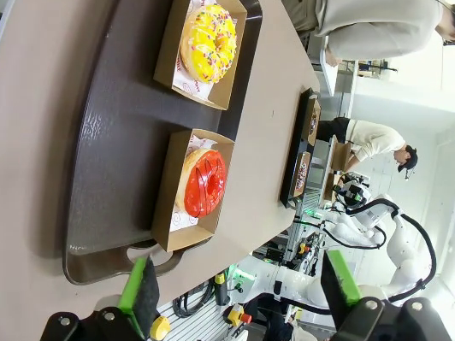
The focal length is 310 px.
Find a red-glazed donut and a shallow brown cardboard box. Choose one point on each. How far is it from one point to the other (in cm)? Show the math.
Red-glazed donut: pixel (202, 185), depth ≈ 39.4 cm
Shallow brown cardboard box: pixel (219, 97), depth ≈ 40.7 cm
Gap in the image plane ≈ 11.8 cm
Depth gap = 40.7 - 39.4 = 1.3 cm
Total distance = √(gap in the image plane² + depth gap²) = √(11.8² + 1.3²) = 11.9 cm
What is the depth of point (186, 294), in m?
0.789
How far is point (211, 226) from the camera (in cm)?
46.1
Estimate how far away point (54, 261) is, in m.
0.229
